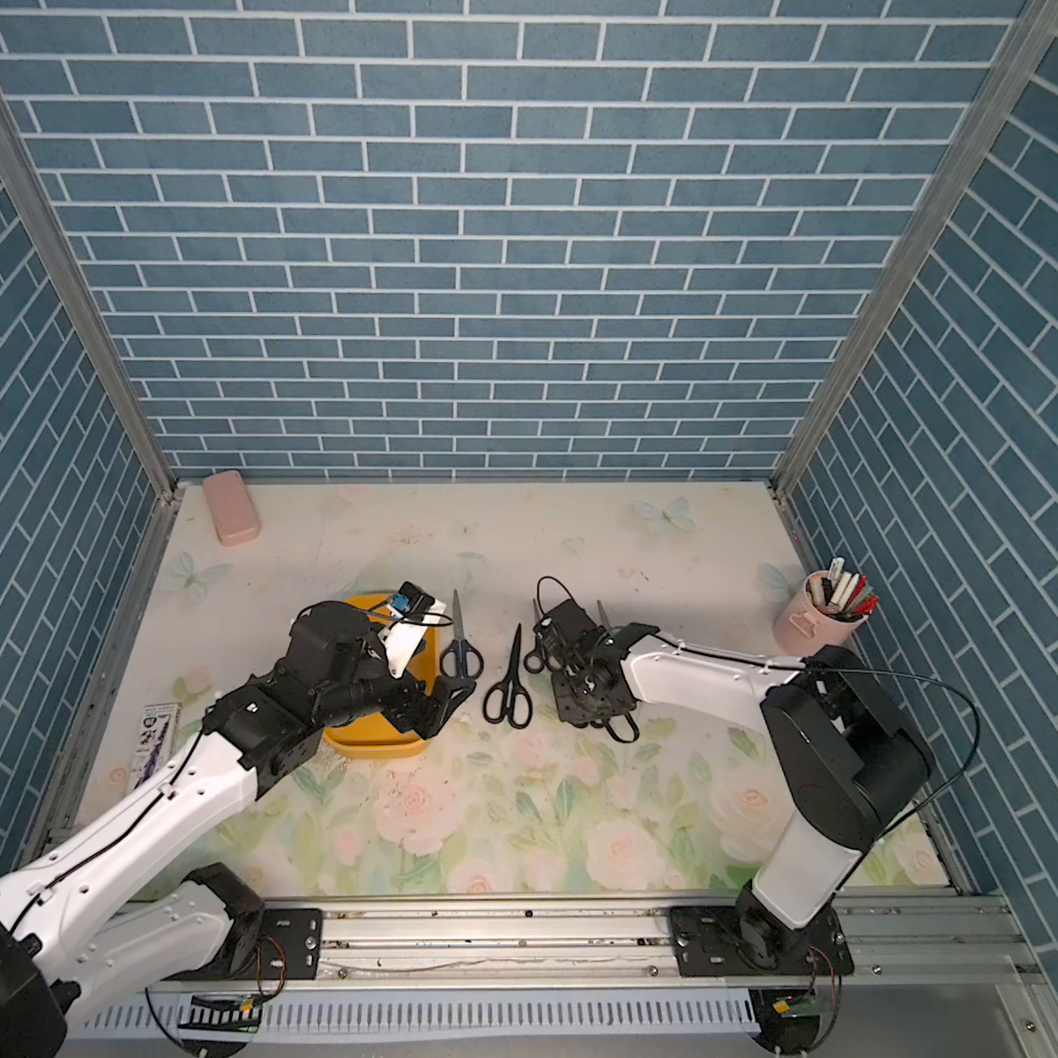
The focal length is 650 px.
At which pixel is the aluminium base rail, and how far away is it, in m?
(903, 943), 0.777 m
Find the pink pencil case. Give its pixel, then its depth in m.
(234, 517), 1.165 m
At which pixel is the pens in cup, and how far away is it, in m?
(840, 592), 0.957 m
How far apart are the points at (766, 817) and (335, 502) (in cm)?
84.5
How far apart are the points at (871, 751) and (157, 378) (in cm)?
109.7
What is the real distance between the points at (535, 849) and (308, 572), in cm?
55.9
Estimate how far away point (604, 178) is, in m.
0.850
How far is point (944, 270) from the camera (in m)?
0.876
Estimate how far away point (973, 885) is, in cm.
83.7
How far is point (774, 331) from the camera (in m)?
1.030
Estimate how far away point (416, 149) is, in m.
0.823
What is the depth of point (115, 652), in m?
1.033
